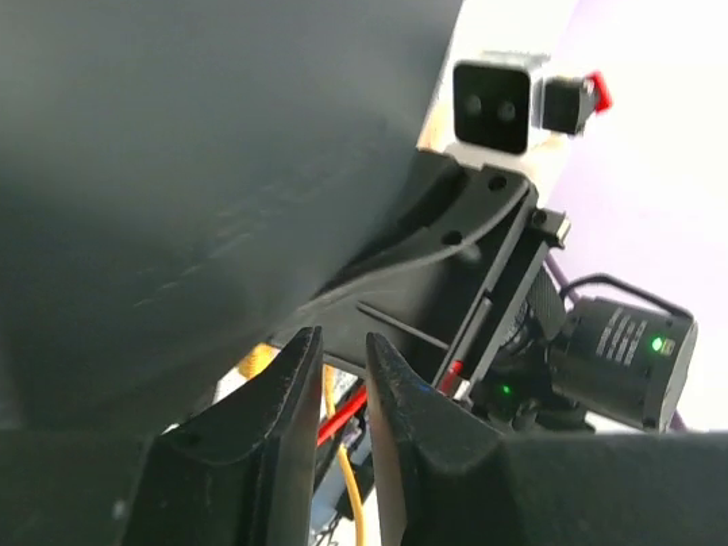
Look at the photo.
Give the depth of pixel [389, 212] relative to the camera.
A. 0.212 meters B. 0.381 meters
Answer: A
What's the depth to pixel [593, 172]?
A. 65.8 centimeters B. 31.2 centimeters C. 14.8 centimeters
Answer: A
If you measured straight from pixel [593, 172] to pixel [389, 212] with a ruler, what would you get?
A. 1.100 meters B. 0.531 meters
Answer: B
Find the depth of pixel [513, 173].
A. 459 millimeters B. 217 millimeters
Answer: B
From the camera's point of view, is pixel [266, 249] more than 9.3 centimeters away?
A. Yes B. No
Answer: A
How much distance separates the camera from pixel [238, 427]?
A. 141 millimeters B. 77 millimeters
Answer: B
